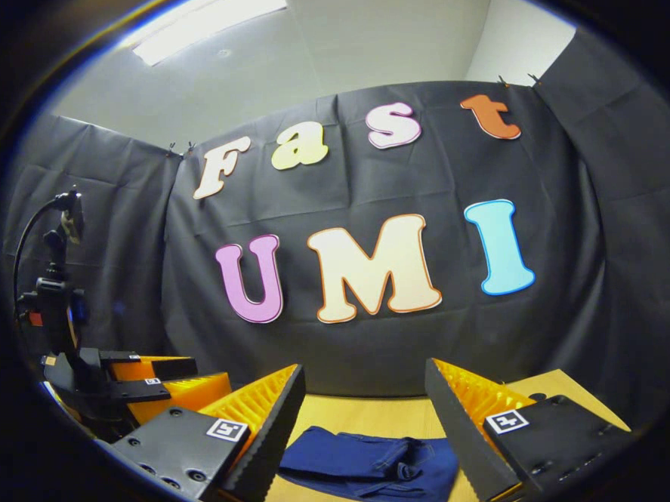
Query: Is the spot at pixel (426,303) further away from the camera than the spot at pixel (253,306)?
Result: no
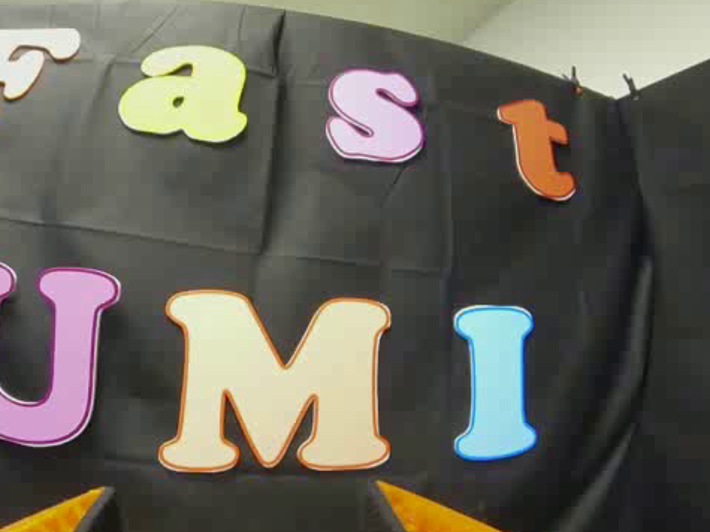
Query: Is the spot at pixel (142,260) further away from the camera than the spot at pixel (310,33)?
Result: no
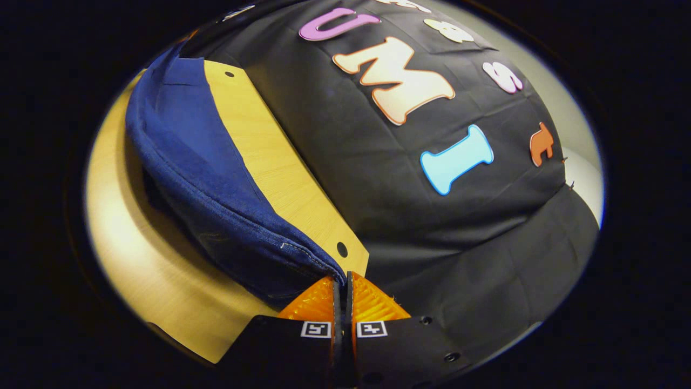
Query: Is the spot at pixel (437,183) further away from the camera than the tabletop located at (270,162)?
Result: yes
